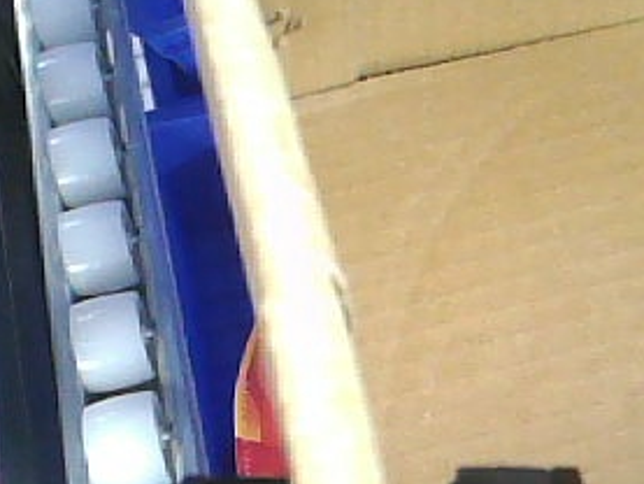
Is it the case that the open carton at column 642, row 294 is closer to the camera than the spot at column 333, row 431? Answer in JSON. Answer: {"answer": false}
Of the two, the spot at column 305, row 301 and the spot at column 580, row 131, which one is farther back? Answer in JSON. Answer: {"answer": "spot at column 580, row 131"}
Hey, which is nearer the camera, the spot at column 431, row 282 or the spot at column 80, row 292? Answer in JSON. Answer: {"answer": "spot at column 431, row 282"}
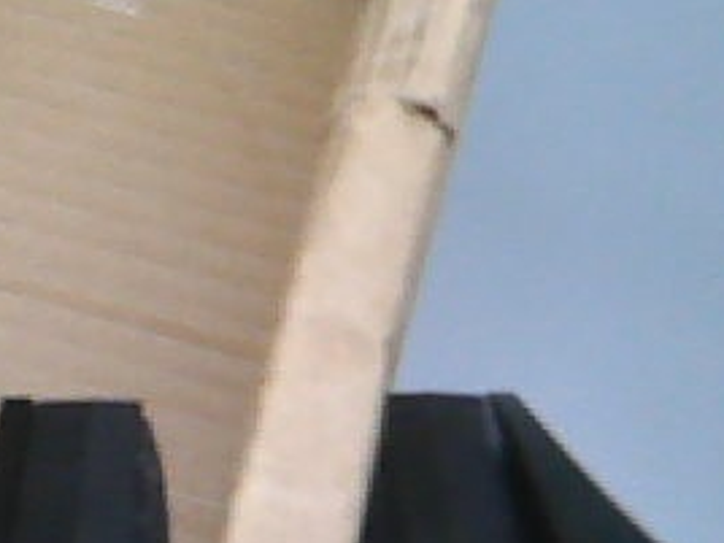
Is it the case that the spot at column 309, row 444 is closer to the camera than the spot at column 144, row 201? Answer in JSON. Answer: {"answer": true}
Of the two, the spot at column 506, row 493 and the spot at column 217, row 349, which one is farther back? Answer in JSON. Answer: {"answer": "spot at column 217, row 349"}
